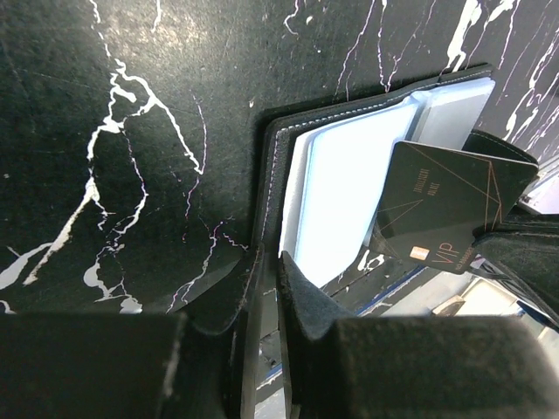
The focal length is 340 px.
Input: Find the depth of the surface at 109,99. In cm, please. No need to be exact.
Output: 8
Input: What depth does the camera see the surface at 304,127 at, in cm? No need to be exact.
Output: 12
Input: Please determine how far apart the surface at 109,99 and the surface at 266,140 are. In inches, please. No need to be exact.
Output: 2
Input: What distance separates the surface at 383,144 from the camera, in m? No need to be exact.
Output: 0.14
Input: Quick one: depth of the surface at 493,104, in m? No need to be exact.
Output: 0.23
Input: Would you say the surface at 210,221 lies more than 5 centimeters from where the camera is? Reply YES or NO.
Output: YES
